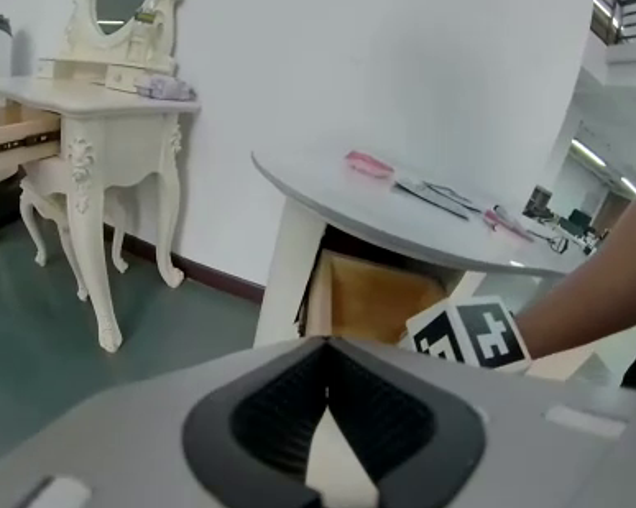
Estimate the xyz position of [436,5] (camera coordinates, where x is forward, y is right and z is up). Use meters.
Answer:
(0.470, 0.349, 0.718)

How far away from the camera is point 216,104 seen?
27.87 inches

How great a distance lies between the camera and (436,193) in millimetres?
470

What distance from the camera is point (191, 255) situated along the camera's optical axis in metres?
1.044

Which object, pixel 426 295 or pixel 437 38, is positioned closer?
pixel 426 295

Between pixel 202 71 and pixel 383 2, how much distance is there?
2.021ft

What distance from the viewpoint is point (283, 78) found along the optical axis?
0.645 m

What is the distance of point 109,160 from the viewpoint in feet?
1.586

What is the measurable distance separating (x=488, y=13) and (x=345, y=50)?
47.9 centimetres

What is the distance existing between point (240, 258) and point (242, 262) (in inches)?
0.63

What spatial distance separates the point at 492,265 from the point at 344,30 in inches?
29.22

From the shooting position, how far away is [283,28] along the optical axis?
564 millimetres

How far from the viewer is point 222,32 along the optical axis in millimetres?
580

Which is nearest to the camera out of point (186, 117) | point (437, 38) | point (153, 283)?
point (437, 38)

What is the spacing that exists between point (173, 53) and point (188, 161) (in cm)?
39.7

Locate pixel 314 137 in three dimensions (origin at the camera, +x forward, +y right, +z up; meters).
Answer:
(0.730, -0.012, 0.368)

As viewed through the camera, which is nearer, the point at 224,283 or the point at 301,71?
the point at 301,71

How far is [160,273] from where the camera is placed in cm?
105.6

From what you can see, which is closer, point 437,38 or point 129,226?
point 437,38

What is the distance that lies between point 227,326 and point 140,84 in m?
0.901

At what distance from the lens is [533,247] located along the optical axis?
1.182 ft

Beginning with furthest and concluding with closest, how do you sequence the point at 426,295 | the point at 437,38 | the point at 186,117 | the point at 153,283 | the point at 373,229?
1. the point at 153,283
2. the point at 186,117
3. the point at 437,38
4. the point at 426,295
5. the point at 373,229

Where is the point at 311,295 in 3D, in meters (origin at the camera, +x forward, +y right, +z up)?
(0.404, -0.011, -0.067)
